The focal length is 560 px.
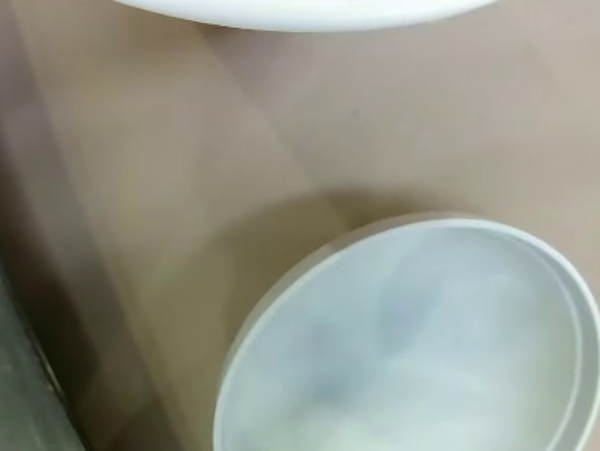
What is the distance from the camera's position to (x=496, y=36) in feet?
0.53

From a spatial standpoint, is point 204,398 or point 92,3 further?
point 204,398

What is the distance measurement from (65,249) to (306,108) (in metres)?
0.08

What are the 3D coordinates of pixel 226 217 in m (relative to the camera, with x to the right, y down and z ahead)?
(-0.021, -0.003, 0.161)

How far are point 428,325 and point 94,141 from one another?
11.9 cm

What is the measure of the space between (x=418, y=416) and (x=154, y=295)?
9.9 cm

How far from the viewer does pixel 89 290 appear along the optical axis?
159 mm

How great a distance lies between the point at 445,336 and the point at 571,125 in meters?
0.08

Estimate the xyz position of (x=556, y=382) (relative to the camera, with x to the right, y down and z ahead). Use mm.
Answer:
(82, 47, 160)

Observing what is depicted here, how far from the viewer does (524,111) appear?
170 mm

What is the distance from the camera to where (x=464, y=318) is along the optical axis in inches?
6.96

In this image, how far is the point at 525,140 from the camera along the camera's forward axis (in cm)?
17.2

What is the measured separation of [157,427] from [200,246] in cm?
6.5

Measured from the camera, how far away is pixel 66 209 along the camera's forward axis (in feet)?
0.50

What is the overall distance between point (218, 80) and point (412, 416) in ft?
0.42

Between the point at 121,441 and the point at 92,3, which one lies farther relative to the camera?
the point at 121,441

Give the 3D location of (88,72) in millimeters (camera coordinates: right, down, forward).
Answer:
(-58, -44, 145)

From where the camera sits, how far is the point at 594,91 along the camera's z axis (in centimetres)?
17.2

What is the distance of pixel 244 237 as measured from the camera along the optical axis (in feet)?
0.54

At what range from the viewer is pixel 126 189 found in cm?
15.4
